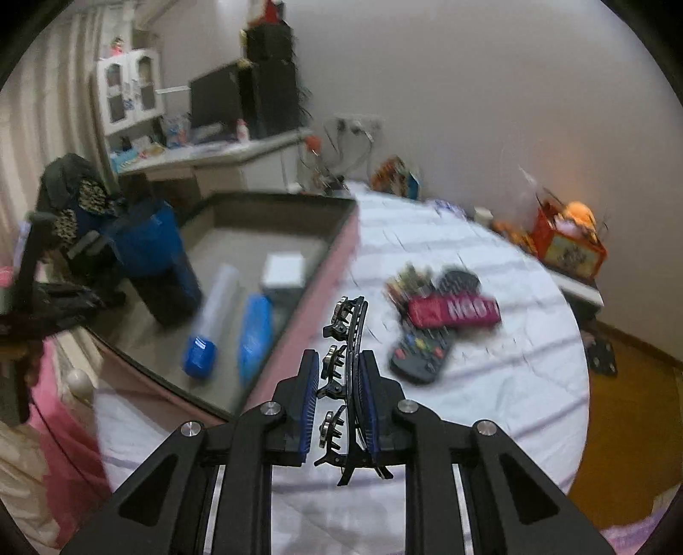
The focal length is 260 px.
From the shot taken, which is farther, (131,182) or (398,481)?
(131,182)

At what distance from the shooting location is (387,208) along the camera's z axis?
42.0 centimetres

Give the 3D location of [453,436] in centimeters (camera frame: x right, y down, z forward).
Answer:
(3.5, 4.3, 6.4)

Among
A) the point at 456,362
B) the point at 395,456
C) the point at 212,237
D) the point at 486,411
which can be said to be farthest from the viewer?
the point at 212,237

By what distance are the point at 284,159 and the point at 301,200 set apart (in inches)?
34.70

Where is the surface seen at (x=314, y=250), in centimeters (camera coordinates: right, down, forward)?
(-2.7, -5.2, 32.4)

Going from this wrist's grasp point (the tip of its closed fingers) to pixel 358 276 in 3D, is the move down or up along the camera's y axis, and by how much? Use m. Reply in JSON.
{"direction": "up", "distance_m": 0.055}

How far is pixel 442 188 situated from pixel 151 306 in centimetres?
117.6

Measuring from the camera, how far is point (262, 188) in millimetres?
1000

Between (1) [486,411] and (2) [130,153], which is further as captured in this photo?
(2) [130,153]

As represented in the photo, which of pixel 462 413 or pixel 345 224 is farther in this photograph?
pixel 345 224

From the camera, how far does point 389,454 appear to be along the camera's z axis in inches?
2.48

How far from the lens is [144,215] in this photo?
0.197 meters

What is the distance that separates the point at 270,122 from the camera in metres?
0.941

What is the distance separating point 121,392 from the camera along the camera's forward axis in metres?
0.177

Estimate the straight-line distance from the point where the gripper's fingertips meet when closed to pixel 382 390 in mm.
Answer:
45

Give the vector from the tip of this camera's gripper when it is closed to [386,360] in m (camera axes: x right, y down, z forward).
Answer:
(0.041, 0.020, 0.083)

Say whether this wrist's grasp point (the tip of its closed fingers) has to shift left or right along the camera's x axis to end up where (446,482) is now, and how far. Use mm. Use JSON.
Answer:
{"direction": "right", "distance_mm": 24}

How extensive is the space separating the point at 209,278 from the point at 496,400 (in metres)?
0.323

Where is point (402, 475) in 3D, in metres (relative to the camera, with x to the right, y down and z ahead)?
(0.043, 0.119, 0.138)

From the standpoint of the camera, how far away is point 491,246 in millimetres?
331

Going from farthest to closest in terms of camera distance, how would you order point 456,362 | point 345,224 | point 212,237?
point 212,237 > point 345,224 > point 456,362

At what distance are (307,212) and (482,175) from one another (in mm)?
963

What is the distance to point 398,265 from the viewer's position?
306 millimetres

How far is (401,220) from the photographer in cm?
38.4

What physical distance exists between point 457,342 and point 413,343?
46 mm

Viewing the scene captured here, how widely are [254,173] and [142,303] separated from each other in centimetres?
82.8
